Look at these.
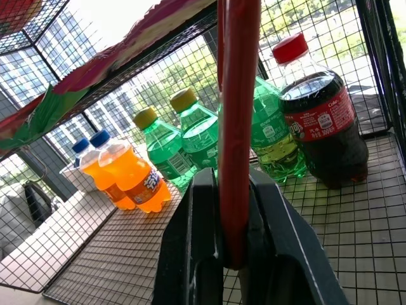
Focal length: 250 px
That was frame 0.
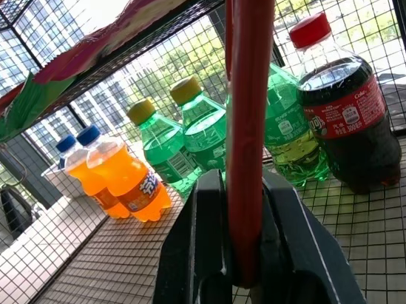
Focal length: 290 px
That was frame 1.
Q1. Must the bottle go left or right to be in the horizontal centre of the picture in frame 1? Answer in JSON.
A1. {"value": "left"}

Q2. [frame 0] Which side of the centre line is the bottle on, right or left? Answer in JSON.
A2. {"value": "right"}

